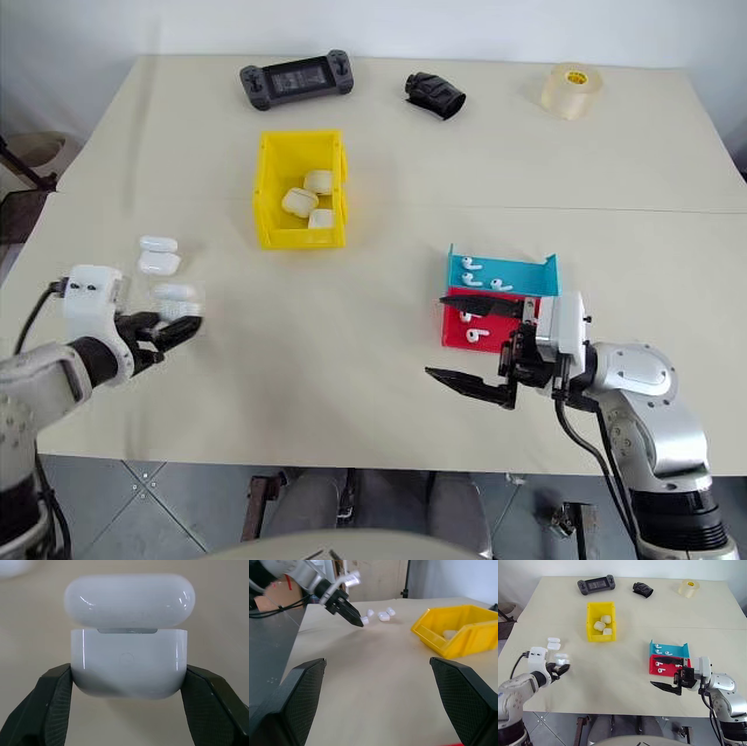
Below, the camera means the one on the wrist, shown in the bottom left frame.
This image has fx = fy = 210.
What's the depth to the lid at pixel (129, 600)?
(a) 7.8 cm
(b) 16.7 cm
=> a
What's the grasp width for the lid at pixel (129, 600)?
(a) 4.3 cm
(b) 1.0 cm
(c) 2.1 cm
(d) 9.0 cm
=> c
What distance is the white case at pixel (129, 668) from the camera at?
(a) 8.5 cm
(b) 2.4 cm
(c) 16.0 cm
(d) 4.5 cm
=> a
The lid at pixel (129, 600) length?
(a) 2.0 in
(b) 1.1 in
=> a
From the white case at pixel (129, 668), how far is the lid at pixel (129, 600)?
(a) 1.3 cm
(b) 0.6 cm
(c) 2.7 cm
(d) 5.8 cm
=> c
